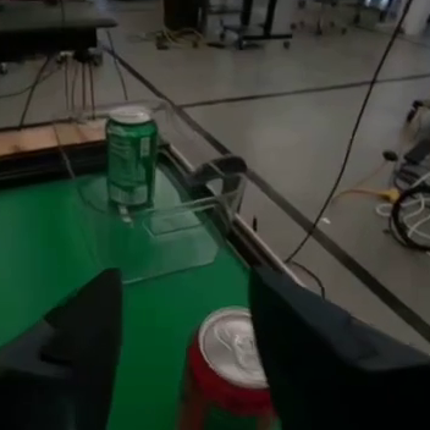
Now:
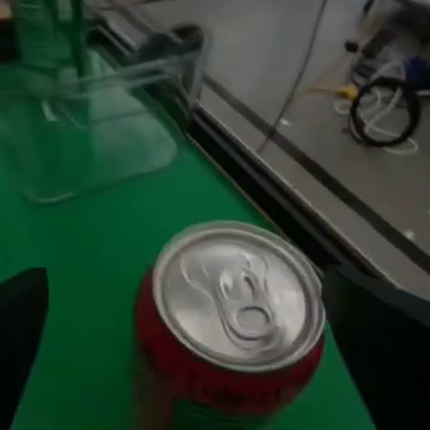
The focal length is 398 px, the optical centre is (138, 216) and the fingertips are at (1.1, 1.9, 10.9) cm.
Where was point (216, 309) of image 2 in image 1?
[232, 354]
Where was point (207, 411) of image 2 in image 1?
[224, 413]
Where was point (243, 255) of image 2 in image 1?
[249, 328]
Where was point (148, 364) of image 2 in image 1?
[193, 388]
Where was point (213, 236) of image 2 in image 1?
[233, 315]
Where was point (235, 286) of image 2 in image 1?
[243, 343]
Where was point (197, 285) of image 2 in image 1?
[222, 341]
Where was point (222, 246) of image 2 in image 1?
[237, 321]
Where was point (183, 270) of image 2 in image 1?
[216, 332]
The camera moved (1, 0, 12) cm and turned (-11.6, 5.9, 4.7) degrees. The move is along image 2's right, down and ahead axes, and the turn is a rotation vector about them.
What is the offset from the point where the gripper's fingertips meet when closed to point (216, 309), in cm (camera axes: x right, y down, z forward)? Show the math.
Match in image 1: (232, 354)
Lens distortion: small
Without the rotation = (232, 354) rotated by (11.6, -5.9, -4.7) degrees = (193, 261)
Shift in y = 261 - 309 = -48 px
Pixels from centre = 261 - 216 = 45 px
Depth = (focal length * move down - pixels from centre * move ahead) / shift = (398 * 0 - 45 * 12) / (-48) = (0 - 540) / (-48) = -540 / (-48) = 11.2 cm
Right of the camera = (x - centre x) * depth / focal length = (216 - 138) * 11.2 / 398 = 2.2 cm
Down from the camera = (y - centre y) * depth / focal length = (309 - 216) * 11.2 / 398 = 2.6 cm
Offset = (right, down, depth) - fingertips = (2.2, 2.6, 11.2) - (1.1, 1.9, 10.9) = (1.1, 0.7, 0.3) cm
If I closed now, would that point be between the fingertips? yes
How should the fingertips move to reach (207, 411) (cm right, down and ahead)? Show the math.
Match in image 1: (224, 413)
Lens distortion: small
Without the rotation = (224, 413) rotated by (11.6, -5.9, -4.7) degrees = (188, 313)
Shift in y = 313 - 411 = -98 px
Pixels from centre = 313 - 216 = 97 px
Depth = (focal length * move down - pixels from centre * move ahead) / shift = (398 * 0 - 97 * 12) / (-98) = (0 - 1164) / (-98) = -1164 / (-98) = 11.9 cm
Right of the camera = (x - centre x) * depth / focal length = (207 - 138) * 11.9 / 398 = 2.1 cm
Down from the camera = (y - centre y) * depth / focal length = (411 - 216) * 11.9 / 398 = 5.8 cm
Offset = (right, down, depth) - fingertips = (2.1, 5.8, 11.9) - (1.1, 1.9, 10.9) = (1.0, 3.9, 1.0) cm
If I closed now, would that point be between the fingertips? no
